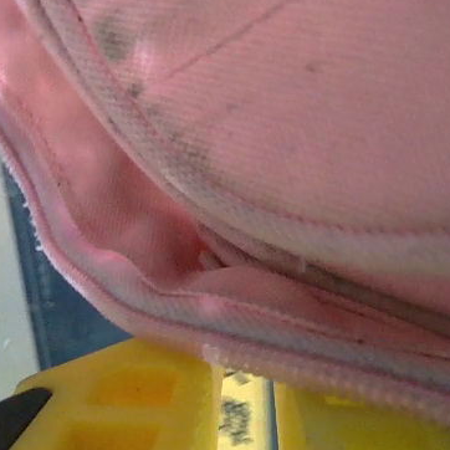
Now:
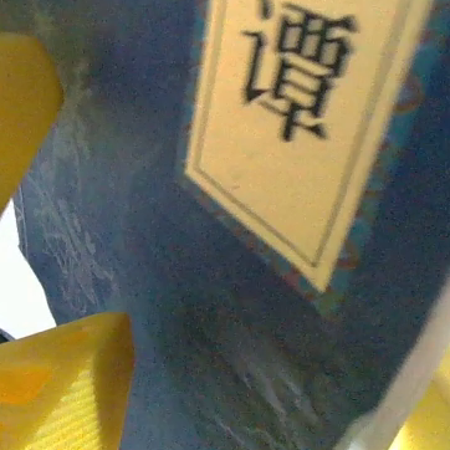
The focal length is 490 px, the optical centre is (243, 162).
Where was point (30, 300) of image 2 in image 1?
out of view
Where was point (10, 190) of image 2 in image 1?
out of view
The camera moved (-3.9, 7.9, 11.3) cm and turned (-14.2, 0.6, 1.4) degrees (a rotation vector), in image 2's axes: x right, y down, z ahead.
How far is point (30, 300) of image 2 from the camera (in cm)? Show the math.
Same point in image 1: out of view, so can't triangulate
Estimated depth ≈ 20.5 cm
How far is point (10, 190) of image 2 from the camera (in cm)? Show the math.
Same point in image 1: out of view, so can't triangulate
Estimated depth ≈ 8.4 cm
